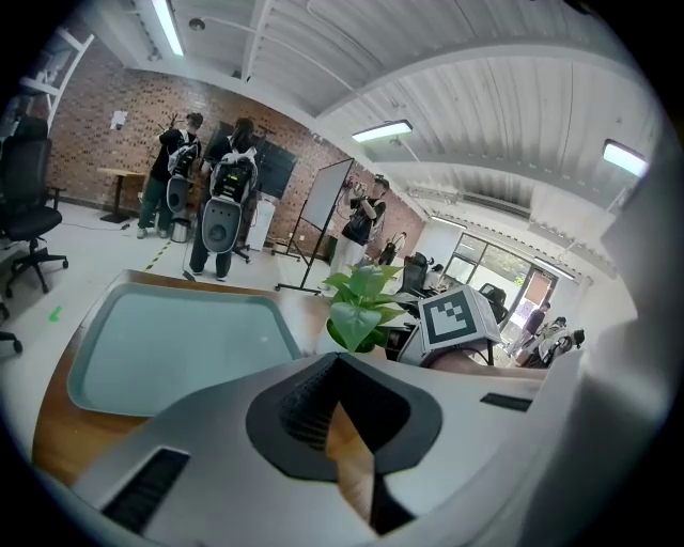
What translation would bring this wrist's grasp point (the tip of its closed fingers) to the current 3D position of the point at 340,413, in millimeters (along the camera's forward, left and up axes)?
(94, 6, -175)

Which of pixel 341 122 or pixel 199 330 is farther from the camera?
pixel 341 122

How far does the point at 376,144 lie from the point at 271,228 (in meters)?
2.979

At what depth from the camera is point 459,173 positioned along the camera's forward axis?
2548 mm

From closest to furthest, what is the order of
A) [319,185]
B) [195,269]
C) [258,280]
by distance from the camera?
[195,269] → [258,280] → [319,185]

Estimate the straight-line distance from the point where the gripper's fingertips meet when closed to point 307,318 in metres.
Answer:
0.316

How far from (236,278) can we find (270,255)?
3.680ft

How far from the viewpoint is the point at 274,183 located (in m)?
2.094

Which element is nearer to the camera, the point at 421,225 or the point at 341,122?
the point at 341,122

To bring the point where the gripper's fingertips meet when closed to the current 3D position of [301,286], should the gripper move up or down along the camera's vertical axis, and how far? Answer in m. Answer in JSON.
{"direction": "down", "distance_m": 0.162}

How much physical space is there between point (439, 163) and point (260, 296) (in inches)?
137.97

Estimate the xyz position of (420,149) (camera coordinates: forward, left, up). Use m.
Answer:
(2.496, -1.577, 2.337)

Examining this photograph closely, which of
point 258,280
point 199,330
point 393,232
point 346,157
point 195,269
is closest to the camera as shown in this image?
point 199,330

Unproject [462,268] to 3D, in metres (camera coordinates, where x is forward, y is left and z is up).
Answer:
(4.940, -4.392, 0.031)

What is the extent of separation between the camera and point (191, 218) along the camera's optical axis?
71.12 inches

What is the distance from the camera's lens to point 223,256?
1.446 m

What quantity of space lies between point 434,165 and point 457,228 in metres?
3.583

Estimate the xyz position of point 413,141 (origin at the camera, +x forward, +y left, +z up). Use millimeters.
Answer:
(2385, -1381, 2394)

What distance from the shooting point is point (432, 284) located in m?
3.349

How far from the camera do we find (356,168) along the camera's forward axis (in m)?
3.429

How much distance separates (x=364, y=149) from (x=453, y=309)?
430.7cm

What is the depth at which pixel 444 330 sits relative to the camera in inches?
5.76

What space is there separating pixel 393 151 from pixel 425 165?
862 millimetres

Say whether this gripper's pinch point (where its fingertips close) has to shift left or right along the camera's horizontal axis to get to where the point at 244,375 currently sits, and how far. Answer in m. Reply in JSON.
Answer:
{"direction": "left", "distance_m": 0.144}

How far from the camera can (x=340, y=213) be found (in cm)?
372.7

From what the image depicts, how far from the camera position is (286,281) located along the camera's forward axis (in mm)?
2157
